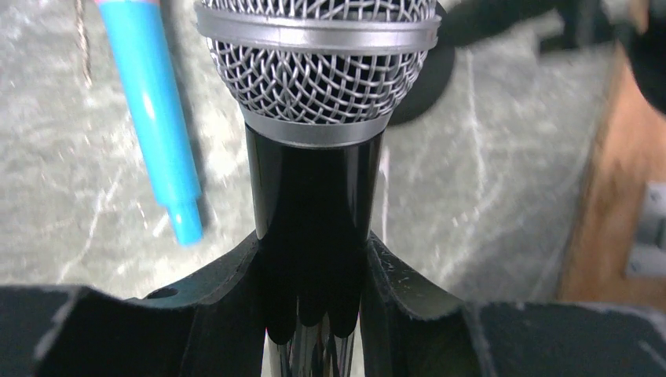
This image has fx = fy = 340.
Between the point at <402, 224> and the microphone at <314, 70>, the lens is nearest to the microphone at <314, 70>.
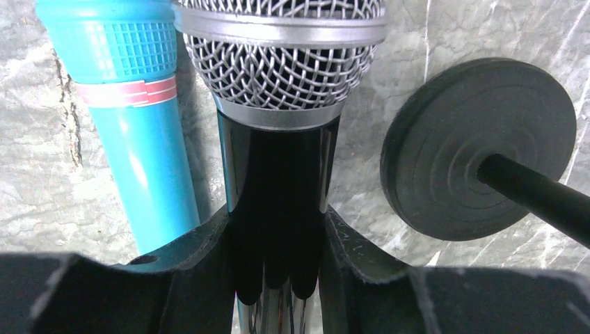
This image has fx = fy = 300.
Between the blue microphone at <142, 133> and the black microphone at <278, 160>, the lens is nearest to the black microphone.
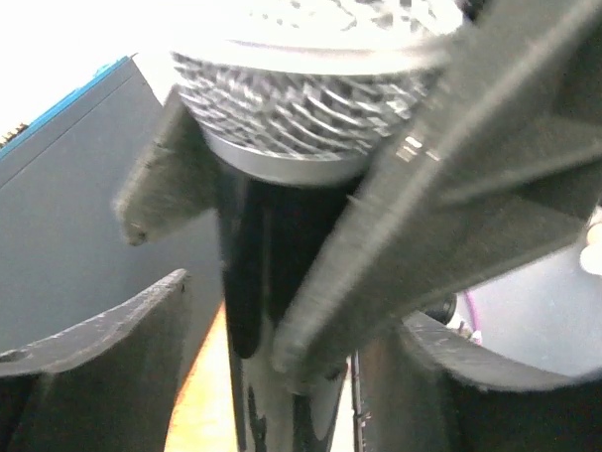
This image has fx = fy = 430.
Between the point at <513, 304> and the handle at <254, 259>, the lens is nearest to the handle at <254, 259>.
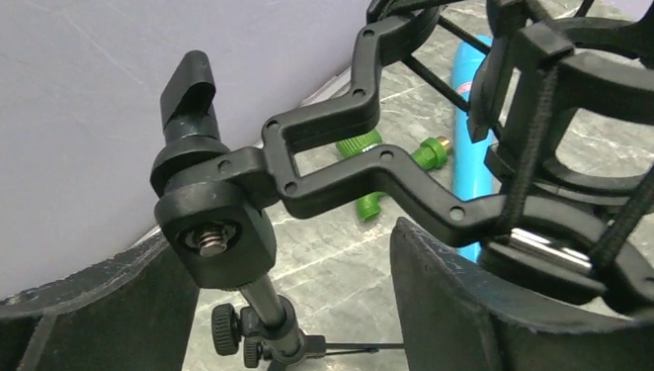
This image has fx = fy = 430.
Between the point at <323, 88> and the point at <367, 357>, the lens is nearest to the point at <367, 357>.
